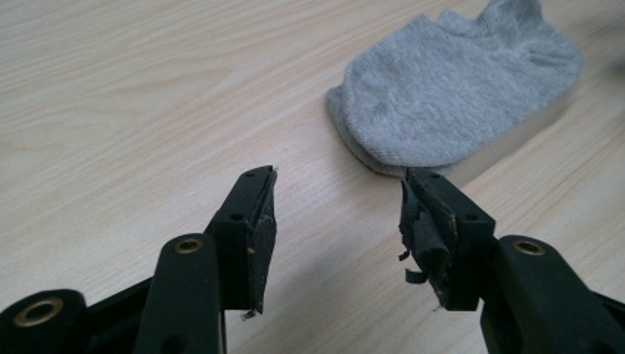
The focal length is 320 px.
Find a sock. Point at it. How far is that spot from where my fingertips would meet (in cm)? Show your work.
Where the fingertips would meet: at (339, 198), depth ≈ 11.4 cm
Sock: at (460, 75), depth ≈ 16.7 cm
Forward = object depth − fingertip depth = 16.7 − 11.4 = 5.3 cm
Right of the fingertips ≈ 6.8 cm
Down from the fingertips ≈ -6.0 cm
Straight-line distance = √(forward² + right² + down²) = √(5.3² + 6.8² + (-6.0)²) = 10.5 cm
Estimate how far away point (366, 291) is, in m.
0.127
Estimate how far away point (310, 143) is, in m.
0.164
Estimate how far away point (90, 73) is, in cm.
18.7
